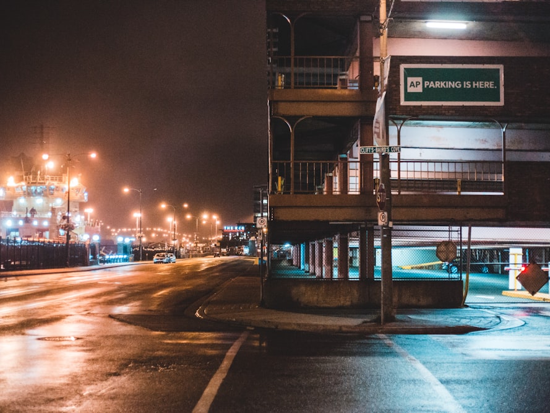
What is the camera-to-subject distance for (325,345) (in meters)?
10.7

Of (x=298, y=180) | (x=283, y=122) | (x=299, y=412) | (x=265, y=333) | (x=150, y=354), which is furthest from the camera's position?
(x=298, y=180)

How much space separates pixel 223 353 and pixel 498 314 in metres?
9.24

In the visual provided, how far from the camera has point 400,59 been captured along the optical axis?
16.4 metres

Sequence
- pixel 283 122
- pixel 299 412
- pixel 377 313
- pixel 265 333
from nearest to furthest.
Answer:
pixel 299 412
pixel 265 333
pixel 377 313
pixel 283 122

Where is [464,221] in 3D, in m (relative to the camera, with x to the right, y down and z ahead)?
(5.82, 0.48, 16.97)

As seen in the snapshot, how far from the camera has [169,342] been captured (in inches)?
428

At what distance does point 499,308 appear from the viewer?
1714 centimetres

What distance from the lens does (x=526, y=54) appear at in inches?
766

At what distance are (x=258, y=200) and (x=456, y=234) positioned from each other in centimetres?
4690

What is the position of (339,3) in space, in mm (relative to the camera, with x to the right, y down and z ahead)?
(2000, -6244, 17031)

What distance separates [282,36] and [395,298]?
34.0ft

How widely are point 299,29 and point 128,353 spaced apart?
1319 cm

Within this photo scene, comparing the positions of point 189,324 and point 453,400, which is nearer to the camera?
point 453,400

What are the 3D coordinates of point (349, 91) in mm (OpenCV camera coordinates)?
(2240, -3450, 16685)

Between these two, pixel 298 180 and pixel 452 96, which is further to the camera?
pixel 298 180

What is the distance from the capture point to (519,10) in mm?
17327

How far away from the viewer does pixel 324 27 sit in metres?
18.8

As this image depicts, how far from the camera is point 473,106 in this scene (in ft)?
53.9

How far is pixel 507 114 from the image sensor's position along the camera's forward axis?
648 inches

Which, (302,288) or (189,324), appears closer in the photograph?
(189,324)

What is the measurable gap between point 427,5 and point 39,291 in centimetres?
1929

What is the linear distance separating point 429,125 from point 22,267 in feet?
137
